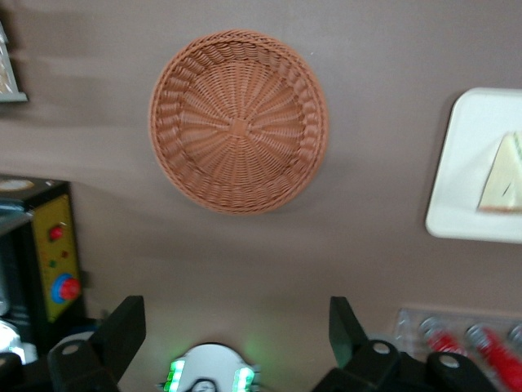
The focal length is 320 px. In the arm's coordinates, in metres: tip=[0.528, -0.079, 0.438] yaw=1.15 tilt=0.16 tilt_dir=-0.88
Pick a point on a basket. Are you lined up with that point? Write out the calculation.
Basket: pixel (240, 116)
Where the gripper would land: (271, 158)
Error right in the image: about -0.053 m
Error up in the image: about 0.073 m
Image right, in the arm's axes = (cos(yaw), sin(yaw)) = (cos(1.15), sin(1.15)) = (0.408, 0.913)
Image up, in the arm's axes = (-sin(yaw), cos(yaw)) = (-0.913, 0.408)
Move = error right * image right + error up * image up = -0.053 * (0.408, 0.913) + 0.073 * (-0.913, 0.408) = (-0.088, -0.019) m
Goal = tip + move = (0.528, -0.079) + (-0.088, -0.019) = (0.440, -0.098) m
Distance to move = sqrt((-0.088)^2 + (-0.019)^2) = 0.090 m
Lined up (within 0.02 m)? 0.090 >= 0.02, so no
